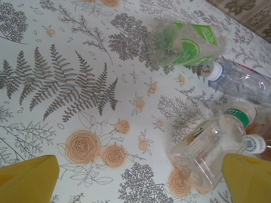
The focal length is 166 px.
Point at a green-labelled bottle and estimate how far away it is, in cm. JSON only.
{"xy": [186, 42], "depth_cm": 23.3}
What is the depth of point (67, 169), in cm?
18.7
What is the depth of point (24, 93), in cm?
19.1
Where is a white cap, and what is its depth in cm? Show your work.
Position in the image: (215, 71)
Edge pixels: (202, 66), (220, 75)
Apparent span = √((220 − 202)² + (75 − 66)²) = 20 px
Actual span ≈ 3.3 cm
Distance from the camera = focal length × actual span ÷ apparent span = 166 × 3.3 ÷ 20 = 27.4 cm
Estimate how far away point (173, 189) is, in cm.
22.9
